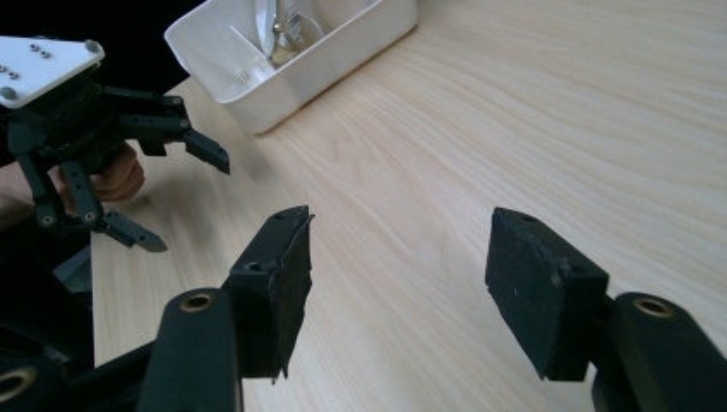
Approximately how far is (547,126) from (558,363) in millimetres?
215

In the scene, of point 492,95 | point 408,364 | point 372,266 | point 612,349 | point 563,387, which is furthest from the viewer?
point 492,95

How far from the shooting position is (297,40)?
34.5cm

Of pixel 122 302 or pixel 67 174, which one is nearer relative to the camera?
pixel 67 174

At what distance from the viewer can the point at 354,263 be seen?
0.243 meters

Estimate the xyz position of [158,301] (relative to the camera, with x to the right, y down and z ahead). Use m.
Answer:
(-0.161, 0.075, 0.292)

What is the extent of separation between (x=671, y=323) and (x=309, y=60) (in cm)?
33.4

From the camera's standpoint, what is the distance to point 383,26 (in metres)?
0.361

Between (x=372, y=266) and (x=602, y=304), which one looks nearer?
(x=602, y=304)

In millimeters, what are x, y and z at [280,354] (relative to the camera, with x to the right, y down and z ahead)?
(-16, 29, 74)

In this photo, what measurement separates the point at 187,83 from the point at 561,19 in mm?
475

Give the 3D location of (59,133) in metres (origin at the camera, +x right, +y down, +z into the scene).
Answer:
(-0.208, -0.050, 0.254)

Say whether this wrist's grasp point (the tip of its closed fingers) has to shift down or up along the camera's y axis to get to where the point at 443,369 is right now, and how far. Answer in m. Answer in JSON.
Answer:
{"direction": "down", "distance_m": 0.076}

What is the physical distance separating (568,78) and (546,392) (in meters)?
0.215

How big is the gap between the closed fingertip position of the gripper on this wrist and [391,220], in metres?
0.140

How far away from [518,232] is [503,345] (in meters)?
0.121

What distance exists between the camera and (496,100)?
281 mm

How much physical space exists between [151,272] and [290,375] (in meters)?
0.175

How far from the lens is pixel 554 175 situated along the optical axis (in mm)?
226

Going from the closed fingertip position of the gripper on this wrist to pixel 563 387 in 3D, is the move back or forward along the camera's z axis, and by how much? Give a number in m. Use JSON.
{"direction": "forward", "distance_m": 0.051}

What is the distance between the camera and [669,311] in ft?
0.207

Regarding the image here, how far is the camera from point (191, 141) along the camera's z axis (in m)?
0.285

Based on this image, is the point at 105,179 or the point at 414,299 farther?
the point at 105,179

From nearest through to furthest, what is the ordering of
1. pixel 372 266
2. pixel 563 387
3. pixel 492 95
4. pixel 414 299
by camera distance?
pixel 563 387 < pixel 414 299 < pixel 372 266 < pixel 492 95

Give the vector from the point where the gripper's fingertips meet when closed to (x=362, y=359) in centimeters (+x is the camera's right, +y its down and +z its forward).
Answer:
(-0.9, 7.8, 9.2)

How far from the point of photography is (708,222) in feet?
0.593

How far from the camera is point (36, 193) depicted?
24.0 cm
